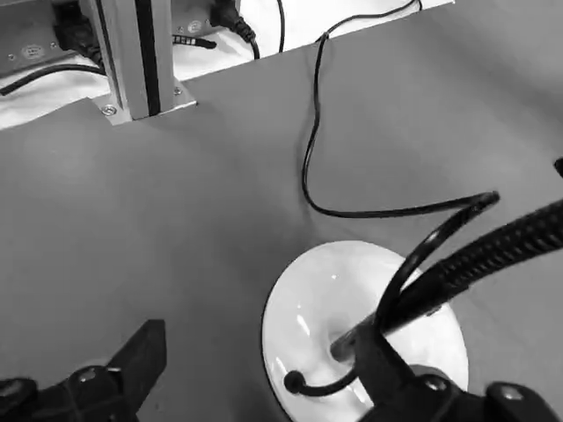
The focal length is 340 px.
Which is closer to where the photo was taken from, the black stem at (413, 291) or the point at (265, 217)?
That would be the black stem at (413, 291).
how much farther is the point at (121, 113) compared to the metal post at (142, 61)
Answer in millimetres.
37 mm farther.
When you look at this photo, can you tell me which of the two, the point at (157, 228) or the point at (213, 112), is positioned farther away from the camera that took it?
I'd go with the point at (213, 112).
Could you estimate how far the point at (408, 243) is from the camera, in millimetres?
Depth: 283 mm.
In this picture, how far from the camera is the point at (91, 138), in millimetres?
Close to 265 mm.
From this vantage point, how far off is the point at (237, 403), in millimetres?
Looks like 192 mm.
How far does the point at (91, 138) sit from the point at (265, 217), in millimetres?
I get 149 mm.
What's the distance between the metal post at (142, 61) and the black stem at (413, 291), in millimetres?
Around 236 mm.
